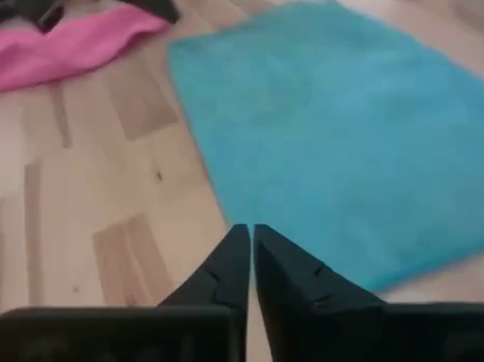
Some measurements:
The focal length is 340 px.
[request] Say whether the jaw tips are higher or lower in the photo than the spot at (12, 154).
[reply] lower
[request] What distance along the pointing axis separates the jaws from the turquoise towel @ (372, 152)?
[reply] 12.3 centimeters
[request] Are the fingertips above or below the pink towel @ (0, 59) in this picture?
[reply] below
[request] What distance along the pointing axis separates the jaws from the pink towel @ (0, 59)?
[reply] 30.7 centimeters
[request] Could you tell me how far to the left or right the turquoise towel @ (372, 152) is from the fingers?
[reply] 9.3 centimeters right
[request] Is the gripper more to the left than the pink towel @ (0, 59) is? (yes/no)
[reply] no
